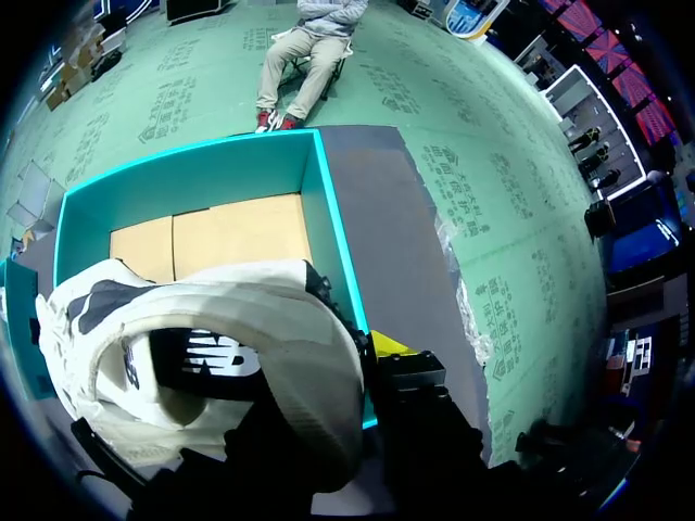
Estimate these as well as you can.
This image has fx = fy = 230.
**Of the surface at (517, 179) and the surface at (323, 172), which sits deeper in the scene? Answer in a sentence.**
Of the surface at (517, 179) and the surface at (323, 172), the one farther from the camera is the surface at (517, 179).

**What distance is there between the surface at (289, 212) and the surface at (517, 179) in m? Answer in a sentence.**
Between the surface at (289, 212) and the surface at (517, 179), the distance is 2.607 m.

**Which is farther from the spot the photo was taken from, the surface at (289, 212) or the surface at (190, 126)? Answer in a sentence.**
Of the surface at (289, 212) and the surface at (190, 126), the one with the larger depth is the surface at (190, 126).

